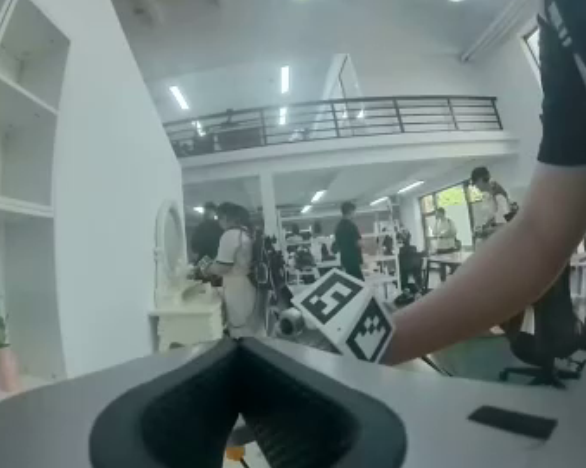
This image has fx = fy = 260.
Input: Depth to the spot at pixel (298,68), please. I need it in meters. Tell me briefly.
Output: It's roughly 4.33 m from the lens.
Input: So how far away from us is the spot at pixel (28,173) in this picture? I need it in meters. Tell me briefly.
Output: It's roughly 0.47 m from the lens.
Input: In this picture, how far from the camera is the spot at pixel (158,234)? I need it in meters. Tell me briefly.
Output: Roughly 1.55 m from the viewpoint.
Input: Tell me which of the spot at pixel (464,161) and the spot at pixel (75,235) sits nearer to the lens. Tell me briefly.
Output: The spot at pixel (75,235), I think.
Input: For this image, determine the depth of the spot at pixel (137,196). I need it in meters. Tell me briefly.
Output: The depth is 1.29 m.
